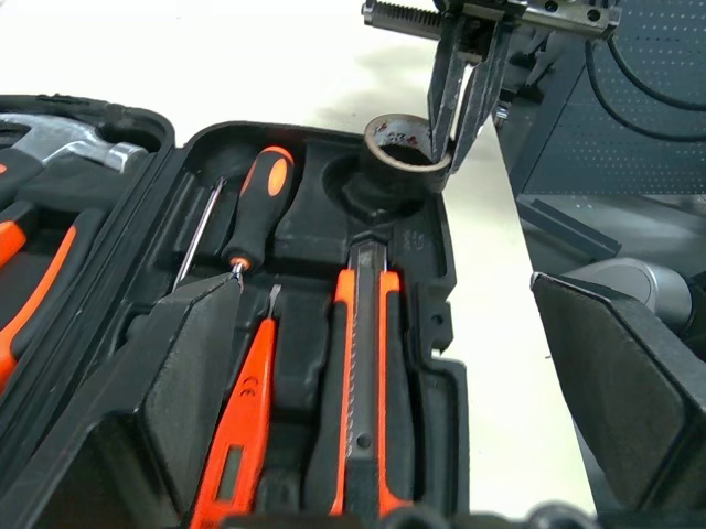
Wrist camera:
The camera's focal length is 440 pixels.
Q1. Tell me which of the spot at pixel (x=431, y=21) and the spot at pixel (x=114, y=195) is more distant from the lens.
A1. Between the spot at pixel (x=431, y=21) and the spot at pixel (x=114, y=195), the object deeper in the scene is the spot at pixel (x=431, y=21).

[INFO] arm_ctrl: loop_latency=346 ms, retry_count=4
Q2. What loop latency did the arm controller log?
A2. 346 ms

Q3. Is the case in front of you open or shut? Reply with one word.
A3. Open

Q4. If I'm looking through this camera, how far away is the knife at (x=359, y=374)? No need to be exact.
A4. Along the camera's viewing axis, the knife at (x=359, y=374) is 167 millimeters out.

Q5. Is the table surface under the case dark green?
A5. No, it's a pale off-white.

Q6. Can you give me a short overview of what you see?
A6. A black moulded case holding orange and black hand tools sits on a pale work surface. Another gripper reaches in from the top, next to a ring-shaped roll at the corner of the case. Your own dark gripper fingers show at the lower left and right, with grey perforated panels and cables in the background.

